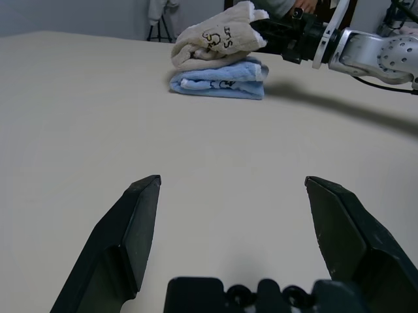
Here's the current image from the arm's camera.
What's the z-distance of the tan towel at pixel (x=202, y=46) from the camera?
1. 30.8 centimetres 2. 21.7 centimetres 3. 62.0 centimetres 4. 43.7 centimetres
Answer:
4
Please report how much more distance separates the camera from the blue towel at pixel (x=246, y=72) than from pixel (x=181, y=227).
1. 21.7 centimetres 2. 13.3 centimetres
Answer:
1
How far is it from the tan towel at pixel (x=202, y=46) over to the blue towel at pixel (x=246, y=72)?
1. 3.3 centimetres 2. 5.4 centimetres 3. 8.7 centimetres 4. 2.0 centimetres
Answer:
3
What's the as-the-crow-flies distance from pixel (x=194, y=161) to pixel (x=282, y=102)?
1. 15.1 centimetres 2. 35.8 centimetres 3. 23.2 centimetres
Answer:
3
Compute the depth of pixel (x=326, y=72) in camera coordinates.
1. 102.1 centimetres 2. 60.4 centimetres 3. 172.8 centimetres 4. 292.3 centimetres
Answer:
2
